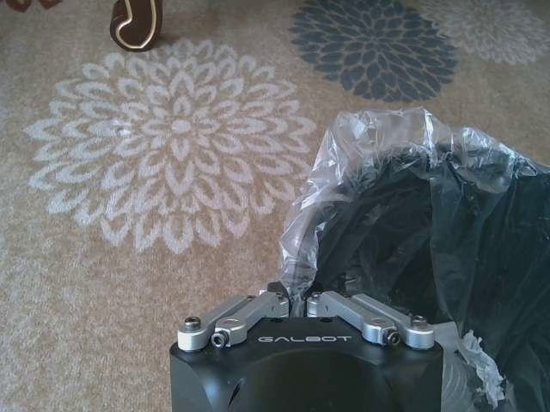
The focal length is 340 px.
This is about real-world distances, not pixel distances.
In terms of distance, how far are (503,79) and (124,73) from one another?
77.5 cm

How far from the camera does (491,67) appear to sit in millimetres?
745

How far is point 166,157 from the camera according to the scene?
523 millimetres

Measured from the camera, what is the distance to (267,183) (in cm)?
52.6

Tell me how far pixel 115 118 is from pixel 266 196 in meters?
0.28

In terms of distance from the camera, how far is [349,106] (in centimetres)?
63.0

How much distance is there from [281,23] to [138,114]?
376mm

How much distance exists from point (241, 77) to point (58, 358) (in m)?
0.52

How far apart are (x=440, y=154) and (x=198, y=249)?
0.34 metres

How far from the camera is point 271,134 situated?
0.57 m

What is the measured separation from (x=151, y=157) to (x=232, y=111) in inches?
6.35

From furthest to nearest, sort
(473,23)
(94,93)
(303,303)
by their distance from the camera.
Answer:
(473,23), (94,93), (303,303)

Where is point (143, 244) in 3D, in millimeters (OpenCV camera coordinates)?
(-179, 45, 454)

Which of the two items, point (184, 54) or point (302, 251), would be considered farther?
point (184, 54)

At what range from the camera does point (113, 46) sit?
0.62 metres

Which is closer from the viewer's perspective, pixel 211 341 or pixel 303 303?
pixel 211 341

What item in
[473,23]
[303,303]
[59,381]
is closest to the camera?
[303,303]

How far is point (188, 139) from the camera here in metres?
0.55

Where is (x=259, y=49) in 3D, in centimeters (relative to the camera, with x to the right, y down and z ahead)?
(-3.2, -32.2, 67.2)

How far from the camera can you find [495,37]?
80.4 cm

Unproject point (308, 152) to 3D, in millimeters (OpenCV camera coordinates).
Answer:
(55, -97, 566)

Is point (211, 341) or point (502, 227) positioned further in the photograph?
point (502, 227)

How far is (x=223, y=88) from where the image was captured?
1.991ft
